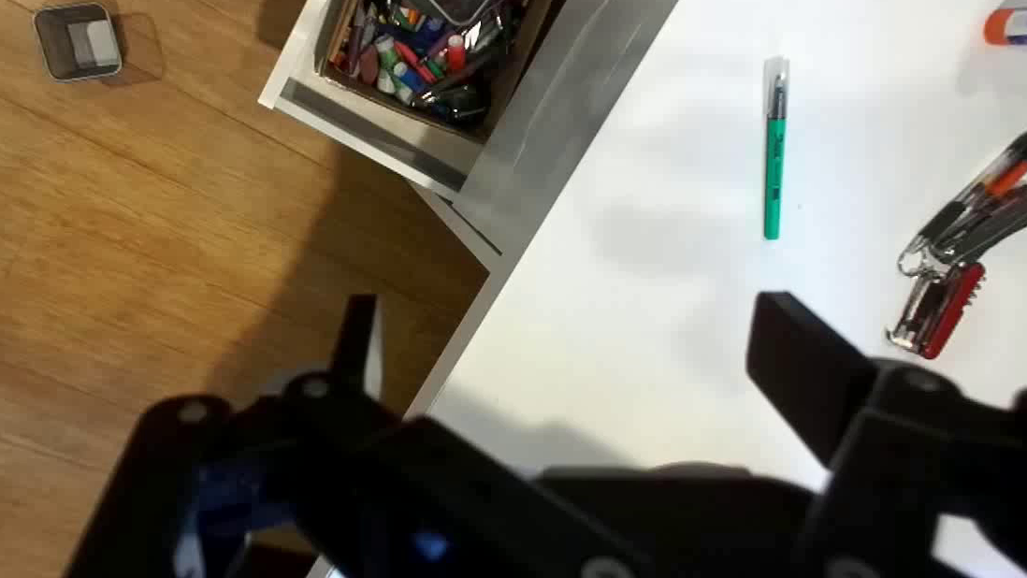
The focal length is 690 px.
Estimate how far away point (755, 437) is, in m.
0.57
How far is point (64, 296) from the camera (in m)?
1.15
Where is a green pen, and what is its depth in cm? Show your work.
Pixel: (778, 97)
Edge pixels: (769, 239), (780, 63)
Span in pixels = sqrt((780 - 769)**2 + (239 - 63)**2) = 176 px
Physical span ~ 12.8 cm
Depth = focal length * physical span / span in pixels = 690 * 12.8 / 176 = 50.2 cm
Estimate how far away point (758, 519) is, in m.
0.09
